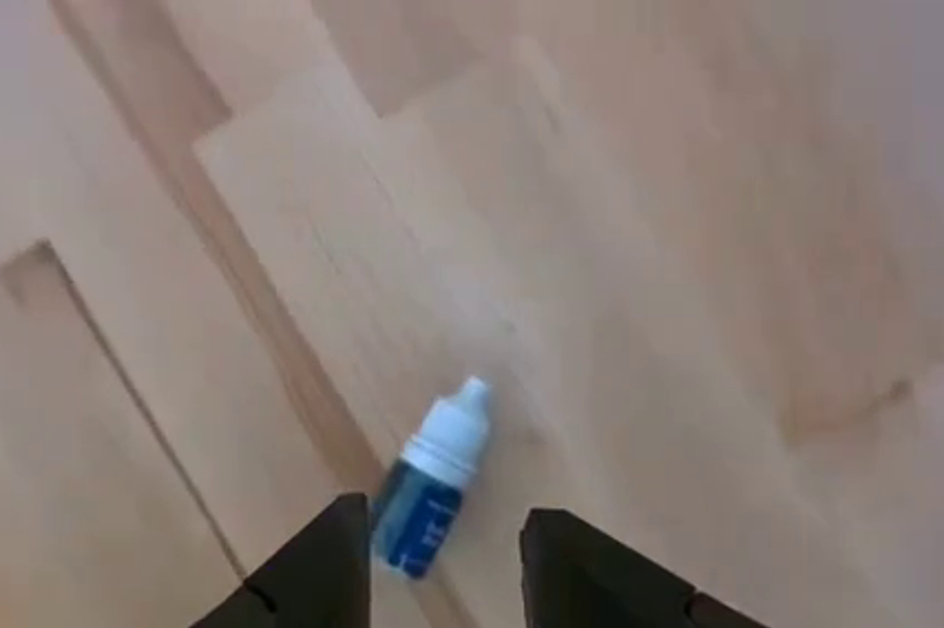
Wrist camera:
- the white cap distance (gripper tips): 5.4 cm.
